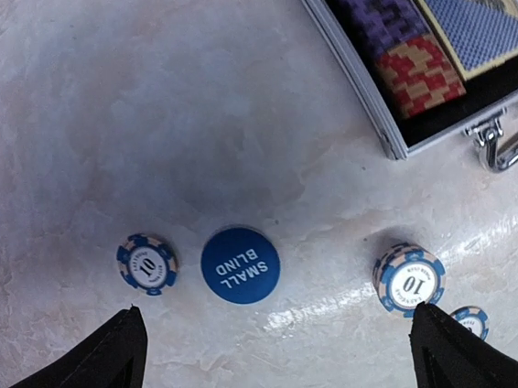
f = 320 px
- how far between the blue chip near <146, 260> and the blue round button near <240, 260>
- roughly 0.062 metres
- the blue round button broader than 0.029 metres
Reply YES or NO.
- YES
